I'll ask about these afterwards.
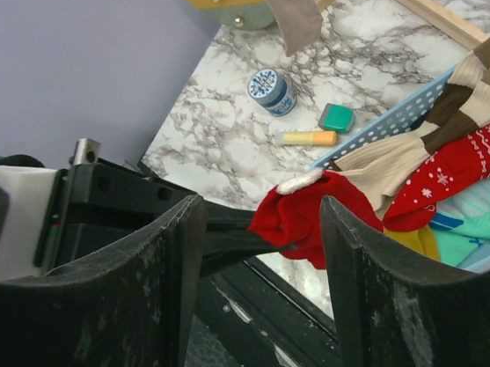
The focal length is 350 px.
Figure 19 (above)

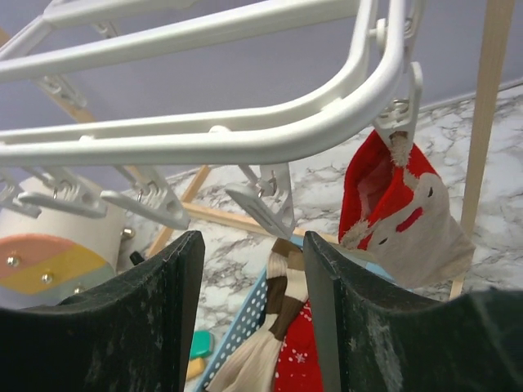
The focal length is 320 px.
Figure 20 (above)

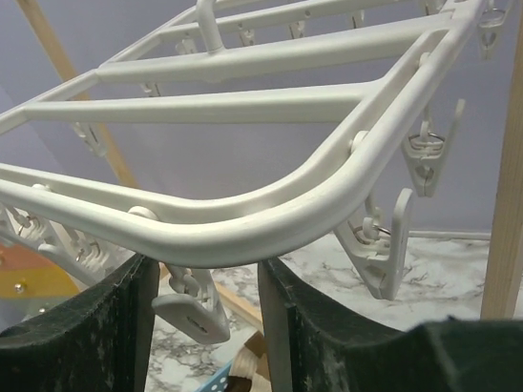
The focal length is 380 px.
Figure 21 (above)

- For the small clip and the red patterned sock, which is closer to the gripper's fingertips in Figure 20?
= small clip
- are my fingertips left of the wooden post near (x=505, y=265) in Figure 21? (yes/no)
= yes
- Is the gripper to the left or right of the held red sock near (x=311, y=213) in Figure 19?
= left
